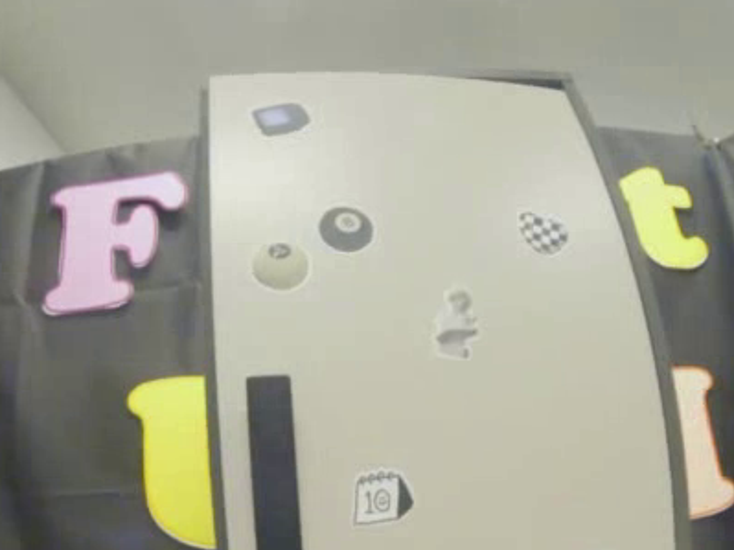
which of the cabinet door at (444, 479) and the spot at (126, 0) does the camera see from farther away spot at (126, 0)
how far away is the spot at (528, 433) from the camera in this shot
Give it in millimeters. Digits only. 454
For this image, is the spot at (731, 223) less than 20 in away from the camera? No
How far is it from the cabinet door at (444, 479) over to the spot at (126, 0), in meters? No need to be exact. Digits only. 2.85
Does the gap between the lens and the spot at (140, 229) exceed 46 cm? Yes
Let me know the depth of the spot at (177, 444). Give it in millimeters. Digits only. 887
